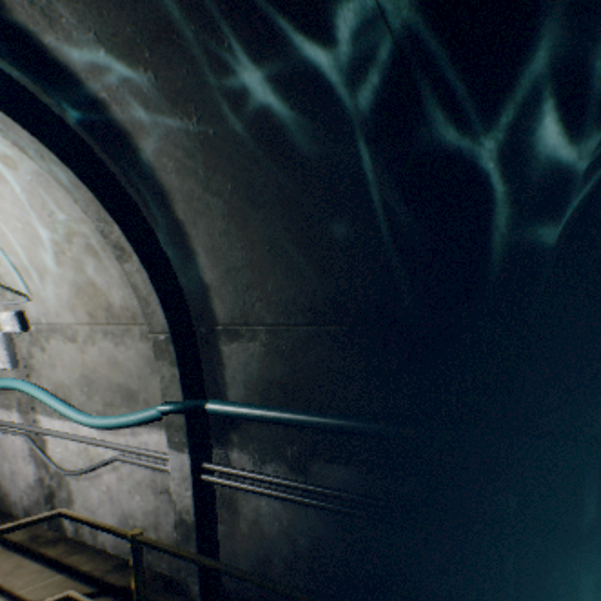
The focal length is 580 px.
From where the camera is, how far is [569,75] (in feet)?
7.45

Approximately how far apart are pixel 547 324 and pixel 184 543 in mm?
3310

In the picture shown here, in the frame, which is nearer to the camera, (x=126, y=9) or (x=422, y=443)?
(x=126, y=9)

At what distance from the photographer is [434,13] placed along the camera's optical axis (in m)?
2.34

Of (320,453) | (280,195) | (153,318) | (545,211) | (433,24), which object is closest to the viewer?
(433,24)

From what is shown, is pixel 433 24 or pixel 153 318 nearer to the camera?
pixel 433 24

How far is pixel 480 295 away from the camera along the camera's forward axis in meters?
2.99

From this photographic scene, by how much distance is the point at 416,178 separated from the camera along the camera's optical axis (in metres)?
2.91

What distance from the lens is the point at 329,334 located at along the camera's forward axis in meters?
3.70

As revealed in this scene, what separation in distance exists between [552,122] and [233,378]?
279 cm

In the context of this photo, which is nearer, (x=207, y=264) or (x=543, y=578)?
(x=543, y=578)

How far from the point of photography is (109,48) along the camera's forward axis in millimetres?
3164

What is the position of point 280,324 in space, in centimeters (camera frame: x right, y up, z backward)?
(-12, -18, -394)

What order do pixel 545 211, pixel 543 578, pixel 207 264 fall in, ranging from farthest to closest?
pixel 207 264, pixel 543 578, pixel 545 211

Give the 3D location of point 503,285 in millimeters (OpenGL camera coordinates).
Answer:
(1032, 61, -2893)

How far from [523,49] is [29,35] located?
241 centimetres

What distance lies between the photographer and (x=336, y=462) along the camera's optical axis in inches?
149

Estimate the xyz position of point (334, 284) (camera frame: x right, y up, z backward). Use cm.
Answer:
(22, 8, -355)

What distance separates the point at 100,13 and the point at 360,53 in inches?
48.5

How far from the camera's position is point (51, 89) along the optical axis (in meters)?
3.63

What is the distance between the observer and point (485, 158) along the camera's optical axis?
8.72 ft

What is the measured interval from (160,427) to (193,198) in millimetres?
2115

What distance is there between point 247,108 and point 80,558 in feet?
15.0
